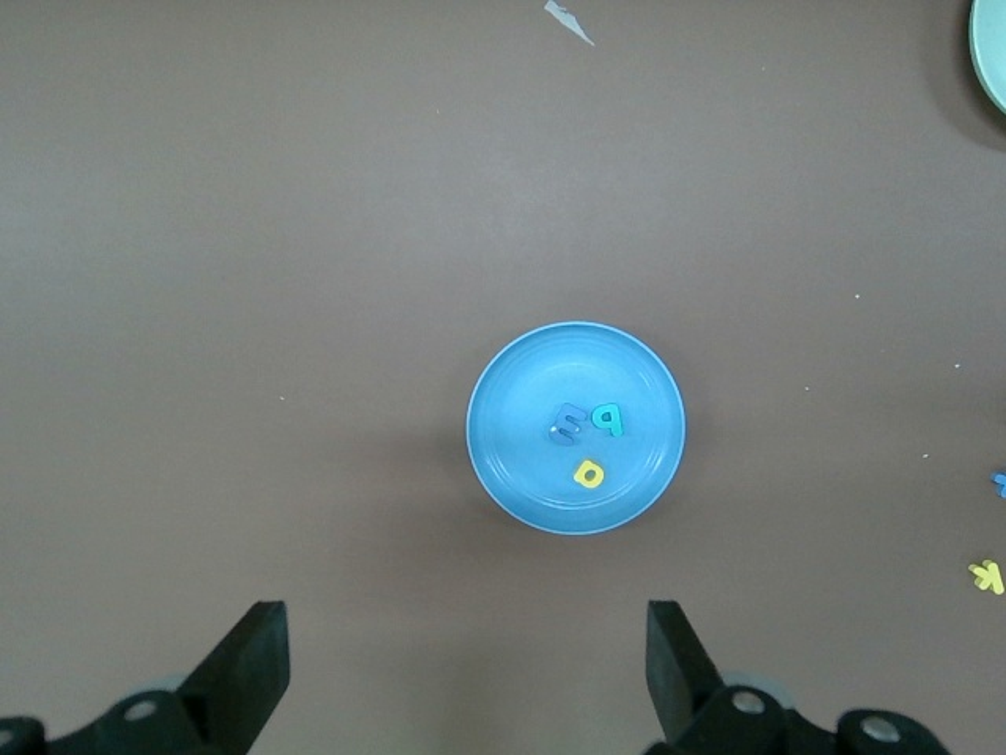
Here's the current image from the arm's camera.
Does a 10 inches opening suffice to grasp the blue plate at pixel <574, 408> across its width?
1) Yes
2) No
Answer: 1)
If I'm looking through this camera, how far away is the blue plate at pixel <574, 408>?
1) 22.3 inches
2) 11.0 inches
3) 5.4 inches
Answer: 1)
